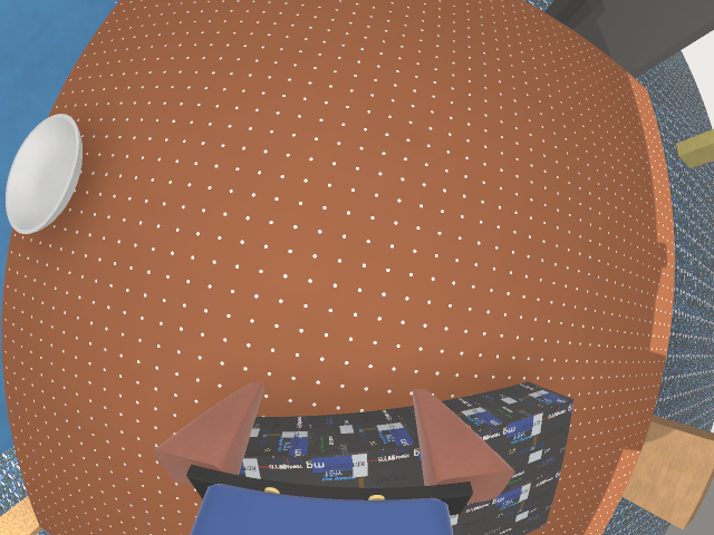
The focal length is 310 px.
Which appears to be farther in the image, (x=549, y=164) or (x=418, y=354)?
(x=549, y=164)

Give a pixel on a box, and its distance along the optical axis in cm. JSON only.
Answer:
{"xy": [395, 460], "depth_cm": 12.7}

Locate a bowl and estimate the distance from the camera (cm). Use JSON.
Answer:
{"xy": [44, 174], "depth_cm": 14.6}

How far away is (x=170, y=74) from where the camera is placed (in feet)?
0.560

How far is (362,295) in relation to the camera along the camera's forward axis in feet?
0.593

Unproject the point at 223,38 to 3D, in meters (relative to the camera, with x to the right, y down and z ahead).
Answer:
(-0.104, -0.179, 0.178)

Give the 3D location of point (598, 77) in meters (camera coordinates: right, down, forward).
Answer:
(0.291, -0.229, 0.238)

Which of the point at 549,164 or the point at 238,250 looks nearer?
the point at 238,250

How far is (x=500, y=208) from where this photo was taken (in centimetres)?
19.9

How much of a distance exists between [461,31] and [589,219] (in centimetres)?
20.2

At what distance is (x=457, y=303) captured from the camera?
189 mm

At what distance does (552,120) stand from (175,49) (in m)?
0.326

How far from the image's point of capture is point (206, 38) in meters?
0.176

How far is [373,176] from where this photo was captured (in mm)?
187

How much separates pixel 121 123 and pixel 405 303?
0.796 feet

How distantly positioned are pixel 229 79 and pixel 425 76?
0.474ft

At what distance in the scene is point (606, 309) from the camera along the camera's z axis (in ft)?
0.692

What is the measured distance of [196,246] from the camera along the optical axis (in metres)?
0.168

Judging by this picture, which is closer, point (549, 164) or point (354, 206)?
point (354, 206)
